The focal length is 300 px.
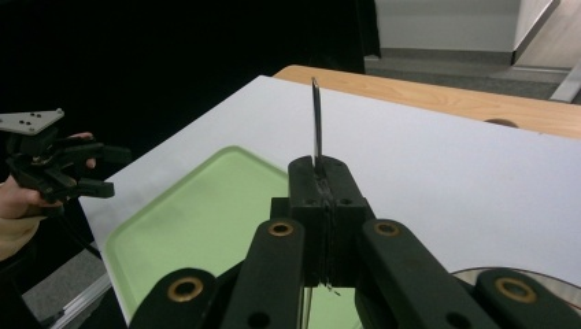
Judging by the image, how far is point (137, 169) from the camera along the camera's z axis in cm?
60.9

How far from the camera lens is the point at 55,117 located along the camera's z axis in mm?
395

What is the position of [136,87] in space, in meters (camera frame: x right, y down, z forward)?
(-0.552, -0.277, 1.065)

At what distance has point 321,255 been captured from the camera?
82mm

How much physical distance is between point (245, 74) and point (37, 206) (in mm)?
1038

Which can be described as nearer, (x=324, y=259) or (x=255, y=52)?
(x=324, y=259)

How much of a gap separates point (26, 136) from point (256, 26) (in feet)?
3.58

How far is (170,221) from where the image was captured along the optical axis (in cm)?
46.1

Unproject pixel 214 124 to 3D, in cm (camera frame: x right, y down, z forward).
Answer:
(-16.5, -8.8, 65.3)

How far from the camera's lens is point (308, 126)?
536 mm

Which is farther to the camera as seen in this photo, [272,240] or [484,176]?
[484,176]

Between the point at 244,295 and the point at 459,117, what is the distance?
46.9 centimetres

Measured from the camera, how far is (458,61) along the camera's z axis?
1716 mm

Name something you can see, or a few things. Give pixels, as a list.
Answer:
- handle [315, 124]

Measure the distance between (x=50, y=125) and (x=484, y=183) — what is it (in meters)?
0.55

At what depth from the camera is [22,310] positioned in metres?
0.49

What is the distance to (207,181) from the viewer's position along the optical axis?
50.6 cm

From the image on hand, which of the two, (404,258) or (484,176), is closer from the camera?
(404,258)
